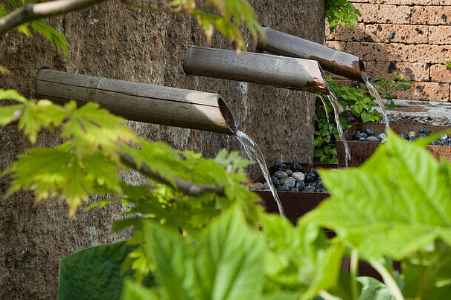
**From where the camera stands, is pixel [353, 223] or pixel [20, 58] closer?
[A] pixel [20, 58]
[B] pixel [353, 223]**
[B] pixel [353, 223]

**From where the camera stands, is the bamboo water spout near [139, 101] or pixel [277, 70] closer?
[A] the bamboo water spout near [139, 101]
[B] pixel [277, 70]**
[A] the bamboo water spout near [139, 101]

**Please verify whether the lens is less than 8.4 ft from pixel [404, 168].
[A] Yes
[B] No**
[A] Yes

